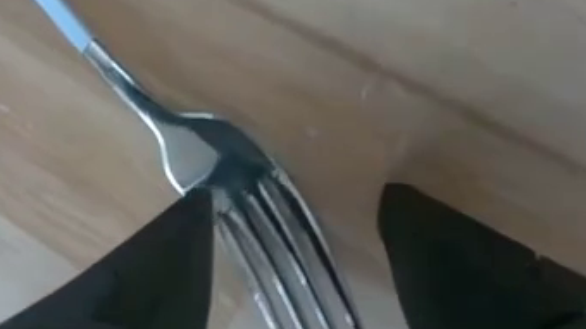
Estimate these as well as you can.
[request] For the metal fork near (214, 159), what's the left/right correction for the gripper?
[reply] left 0.017 metres
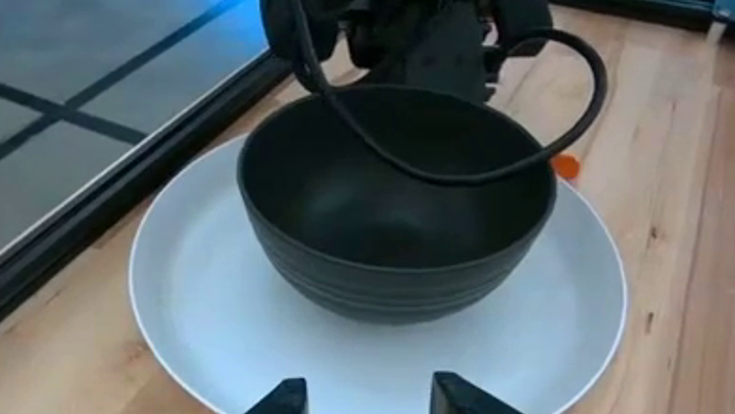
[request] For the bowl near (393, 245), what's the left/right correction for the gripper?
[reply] right 0.035 metres
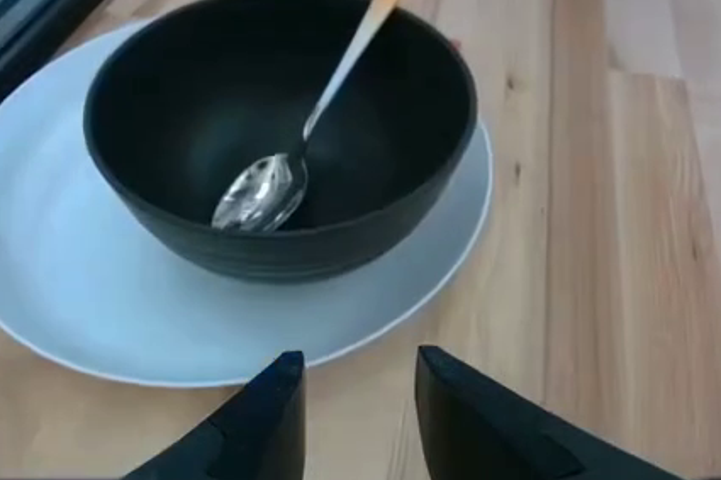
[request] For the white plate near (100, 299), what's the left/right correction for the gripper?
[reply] left 0.102 metres
